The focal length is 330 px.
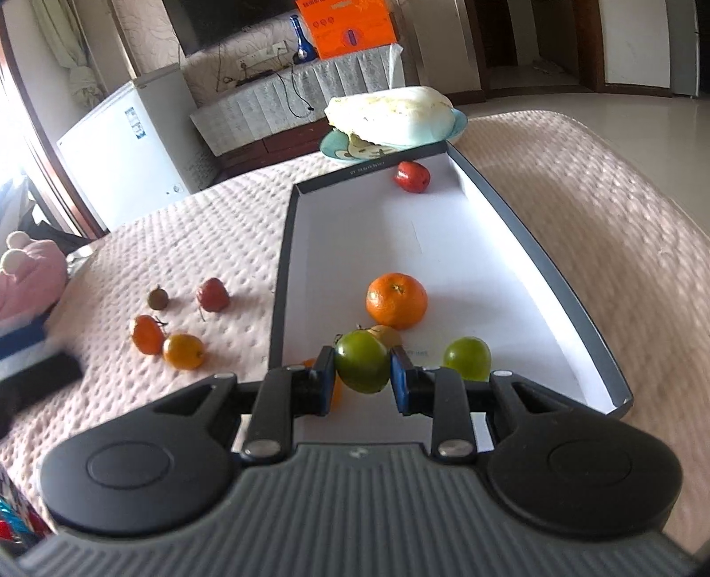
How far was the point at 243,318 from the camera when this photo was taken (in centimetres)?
27.8

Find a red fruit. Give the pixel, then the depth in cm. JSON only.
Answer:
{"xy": [412, 175], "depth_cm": 31.7}

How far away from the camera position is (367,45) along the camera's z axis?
1.36m

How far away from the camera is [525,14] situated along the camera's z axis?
2145 mm

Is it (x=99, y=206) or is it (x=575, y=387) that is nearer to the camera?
(x=575, y=387)

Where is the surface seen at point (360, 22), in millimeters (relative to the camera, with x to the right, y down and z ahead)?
(0, -1217, 1257)

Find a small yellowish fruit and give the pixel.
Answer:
[387, 334]

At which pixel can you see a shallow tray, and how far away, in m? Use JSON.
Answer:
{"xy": [281, 275], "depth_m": 0.240}

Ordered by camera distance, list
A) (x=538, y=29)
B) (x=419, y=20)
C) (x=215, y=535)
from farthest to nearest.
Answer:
(x=538, y=29), (x=419, y=20), (x=215, y=535)

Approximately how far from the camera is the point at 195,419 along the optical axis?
0.06 m

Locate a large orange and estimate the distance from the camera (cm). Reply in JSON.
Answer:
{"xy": [396, 301], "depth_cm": 20.2}

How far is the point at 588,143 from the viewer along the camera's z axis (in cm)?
33.0

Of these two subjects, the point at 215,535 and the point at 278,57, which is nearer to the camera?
the point at 215,535

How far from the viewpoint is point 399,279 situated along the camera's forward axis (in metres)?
0.21

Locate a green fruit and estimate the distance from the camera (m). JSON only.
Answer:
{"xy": [362, 367], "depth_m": 0.135}

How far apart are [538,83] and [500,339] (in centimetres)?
262.8

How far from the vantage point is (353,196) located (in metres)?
0.35

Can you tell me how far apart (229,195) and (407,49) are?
175.4cm

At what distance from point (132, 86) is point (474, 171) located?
6.076 feet

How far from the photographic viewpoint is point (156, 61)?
5.367 ft

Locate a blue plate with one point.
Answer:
(337, 148)

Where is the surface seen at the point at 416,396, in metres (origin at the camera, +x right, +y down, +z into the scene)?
(0.018, 0.038, 0.096)

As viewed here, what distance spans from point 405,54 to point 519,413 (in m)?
2.06
